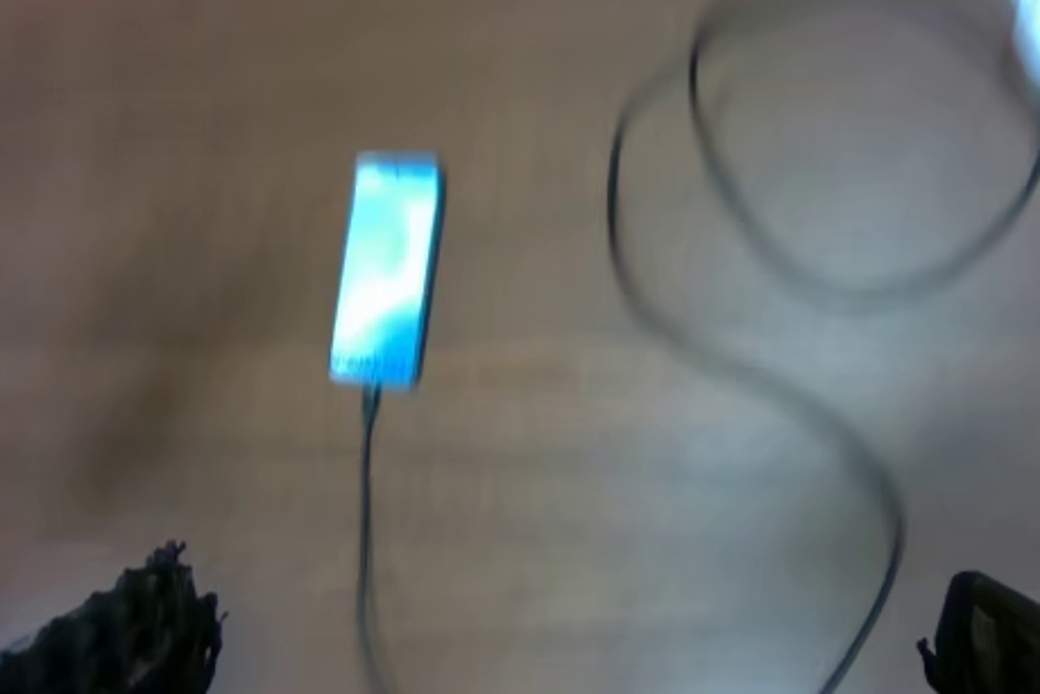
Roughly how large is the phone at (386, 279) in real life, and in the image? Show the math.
True size: about 17.2 cm
Endpoints: (372, 384), (403, 155)
Size in the image = sqrt((403 - 372)^2 + (384 - 155)^2) = 231 px
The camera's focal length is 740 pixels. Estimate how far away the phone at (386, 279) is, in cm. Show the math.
Distance from the camera = focal length * true size / size in the image = 740 * 17.2 / 231 = 55.1 cm
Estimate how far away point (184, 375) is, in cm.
59.7
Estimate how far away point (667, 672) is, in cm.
45.3
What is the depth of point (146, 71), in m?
0.644
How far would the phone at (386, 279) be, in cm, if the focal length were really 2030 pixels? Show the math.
Distance from the camera = focal length * true size / size in the image = 2030 * 17.2 / 231 = 151.2 cm
